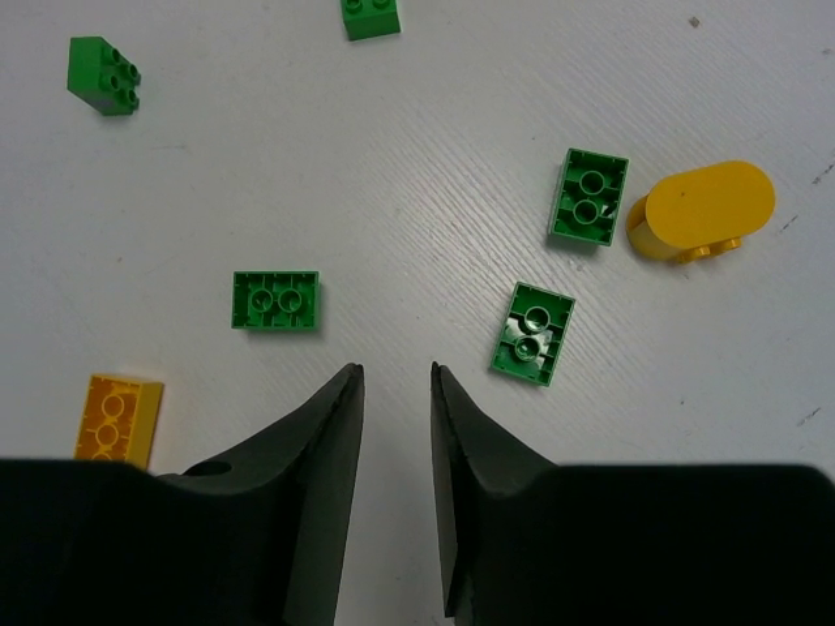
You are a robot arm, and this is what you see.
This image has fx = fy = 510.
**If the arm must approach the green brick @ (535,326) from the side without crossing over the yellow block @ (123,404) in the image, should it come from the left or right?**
right

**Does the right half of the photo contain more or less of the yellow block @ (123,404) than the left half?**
less

